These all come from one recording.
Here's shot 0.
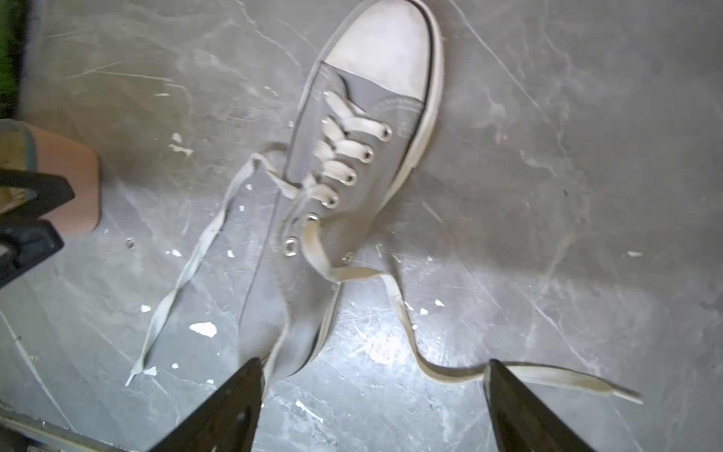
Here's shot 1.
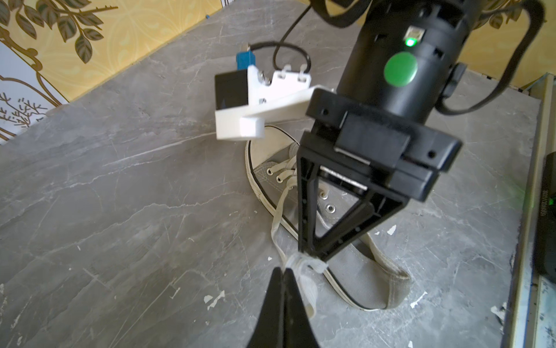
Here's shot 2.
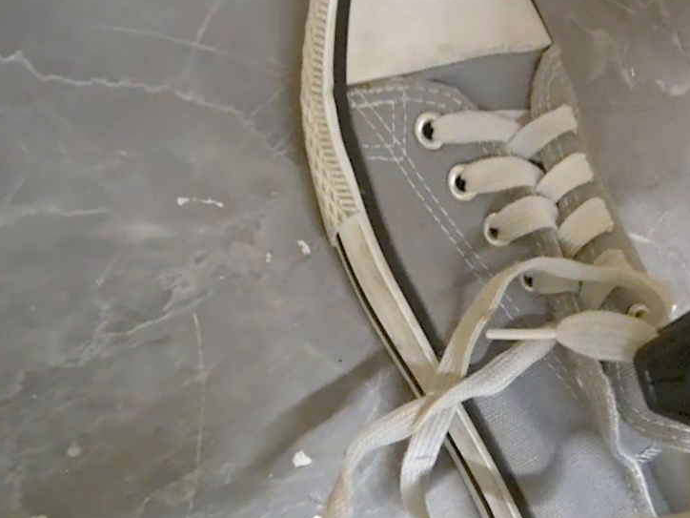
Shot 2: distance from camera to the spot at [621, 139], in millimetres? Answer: The depth at the spot at [621, 139] is 253 mm.
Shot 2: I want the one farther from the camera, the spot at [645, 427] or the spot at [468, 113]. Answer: Of the spot at [645, 427] and the spot at [468, 113], the more remote from the camera is the spot at [468, 113].
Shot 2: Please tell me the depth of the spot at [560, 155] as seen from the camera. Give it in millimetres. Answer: The depth at the spot at [560, 155] is 181 mm.
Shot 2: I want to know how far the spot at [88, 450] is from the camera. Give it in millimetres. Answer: From where the picture was taken, the spot at [88, 450] is about 177 mm away.
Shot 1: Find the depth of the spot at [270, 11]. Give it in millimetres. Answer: The image puts the spot at [270, 11] at a depth of 509 mm.
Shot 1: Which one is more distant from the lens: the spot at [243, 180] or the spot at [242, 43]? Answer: Between the spot at [243, 180] and the spot at [242, 43], the object deeper in the scene is the spot at [242, 43].
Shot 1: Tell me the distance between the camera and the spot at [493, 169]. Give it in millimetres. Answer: The depth of the spot at [493, 169] is 305 mm.
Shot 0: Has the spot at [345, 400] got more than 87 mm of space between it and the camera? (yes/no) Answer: Yes
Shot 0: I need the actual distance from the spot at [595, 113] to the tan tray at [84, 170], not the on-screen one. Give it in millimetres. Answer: The real-world distance between the spot at [595, 113] and the tan tray at [84, 170] is approximately 409 mm.
